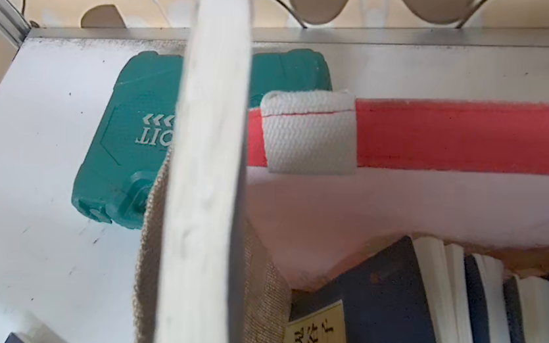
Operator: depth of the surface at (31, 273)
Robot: Depth: 471 millimeters.
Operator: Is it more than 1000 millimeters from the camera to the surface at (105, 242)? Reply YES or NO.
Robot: NO
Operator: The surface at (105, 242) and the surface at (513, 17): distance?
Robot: roughly 457 millimeters
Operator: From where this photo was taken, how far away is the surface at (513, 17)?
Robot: Close to 481 millimeters.
